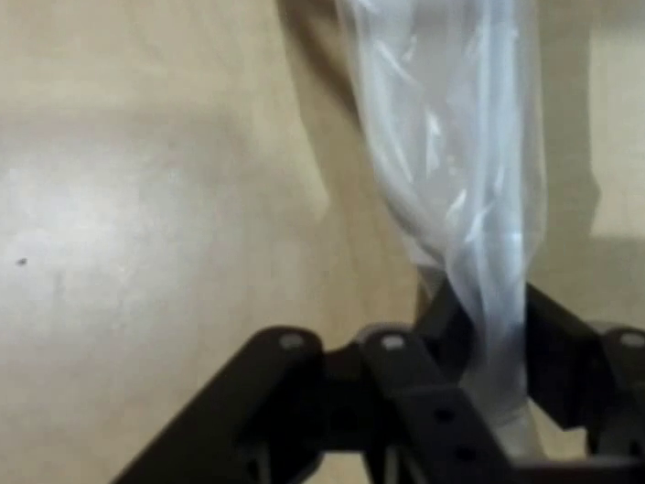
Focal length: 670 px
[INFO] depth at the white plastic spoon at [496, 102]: 0.149 m
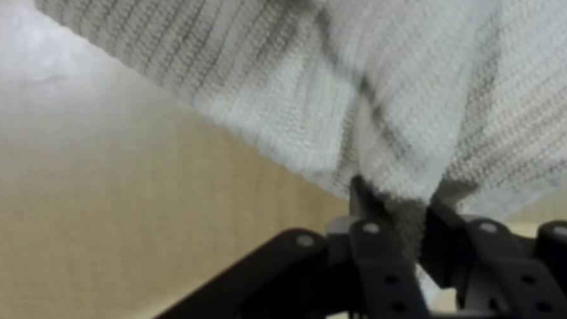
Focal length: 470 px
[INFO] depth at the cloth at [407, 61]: 0.144 m
